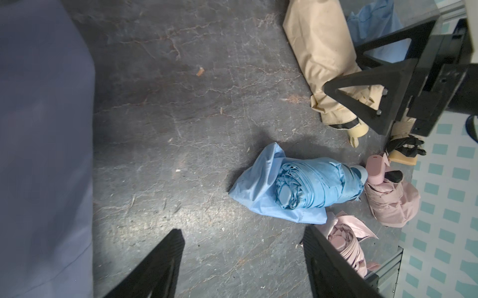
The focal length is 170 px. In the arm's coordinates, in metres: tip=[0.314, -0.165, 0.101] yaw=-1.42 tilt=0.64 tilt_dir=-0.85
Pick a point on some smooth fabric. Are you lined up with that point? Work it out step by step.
Smooth fabric: at (376, 21)
Where the gripper would land, going straight down: (195, 188)
Gap right in the picture ≈ 0.236 m
Gap up in the picture ≈ 0.184 m
Picture right, in the arm's axes = (cos(yaw), sin(yaw)) = (cos(-1.42), sin(-1.42)) = (0.150, -0.989)
Picture up, in the arm's axes = (-sin(yaw), cos(yaw)) = (0.989, 0.150)
Move = gap right × picture right + gap up × picture up = 0.236 × (0.150, -0.989) + 0.184 × (0.989, 0.150) = (0.217, -0.206) m
Goal = tip + move = (0.314, -0.165) + (0.217, -0.206) = (0.531, -0.371) m
Distance to move = √(0.217² + (-0.206)²) = 0.299 m
Lined up (within 0.02 m)? 0.299 ≥ 0.02, so no
